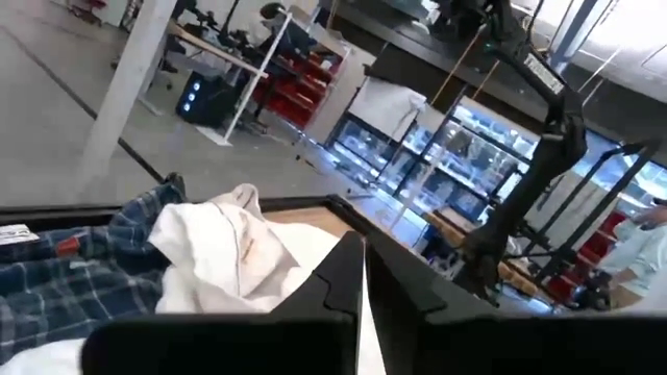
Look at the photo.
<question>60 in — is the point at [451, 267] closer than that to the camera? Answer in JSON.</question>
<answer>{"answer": true}</answer>
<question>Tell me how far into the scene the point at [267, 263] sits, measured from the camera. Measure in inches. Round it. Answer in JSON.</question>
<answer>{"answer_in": 14}</answer>
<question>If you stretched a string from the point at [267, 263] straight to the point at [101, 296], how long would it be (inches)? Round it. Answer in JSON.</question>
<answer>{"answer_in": 6}</answer>
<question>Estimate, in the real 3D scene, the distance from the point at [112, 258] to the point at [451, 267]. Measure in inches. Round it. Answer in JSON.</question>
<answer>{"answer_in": 27}</answer>
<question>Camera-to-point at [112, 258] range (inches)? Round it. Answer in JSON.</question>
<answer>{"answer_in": 13}</answer>
